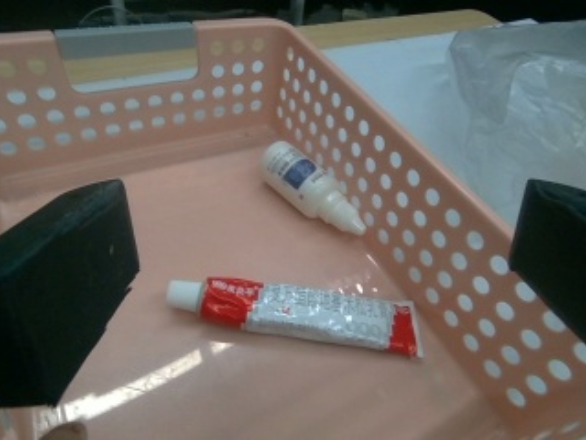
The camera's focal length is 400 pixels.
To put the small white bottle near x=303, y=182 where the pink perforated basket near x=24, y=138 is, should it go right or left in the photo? left
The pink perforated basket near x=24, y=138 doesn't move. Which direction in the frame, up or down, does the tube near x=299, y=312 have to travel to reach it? up
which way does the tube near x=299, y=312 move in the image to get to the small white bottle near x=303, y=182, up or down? up
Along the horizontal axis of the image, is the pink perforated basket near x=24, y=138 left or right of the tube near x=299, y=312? left
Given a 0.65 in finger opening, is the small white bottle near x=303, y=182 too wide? yes
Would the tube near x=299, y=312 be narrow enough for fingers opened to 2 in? yes
